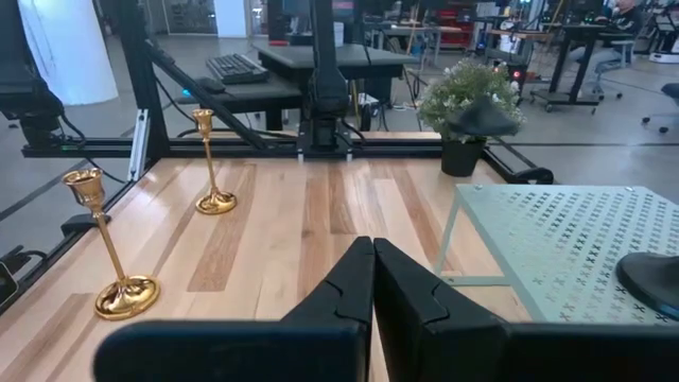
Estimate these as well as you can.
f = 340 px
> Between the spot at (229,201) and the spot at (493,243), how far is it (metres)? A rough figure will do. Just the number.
0.43
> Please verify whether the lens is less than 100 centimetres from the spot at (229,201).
yes
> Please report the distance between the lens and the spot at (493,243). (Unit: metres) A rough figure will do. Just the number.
0.28
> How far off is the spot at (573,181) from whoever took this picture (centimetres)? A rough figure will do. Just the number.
244
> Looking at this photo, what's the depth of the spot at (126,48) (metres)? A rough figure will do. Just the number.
0.63
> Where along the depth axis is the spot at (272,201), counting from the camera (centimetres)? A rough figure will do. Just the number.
59
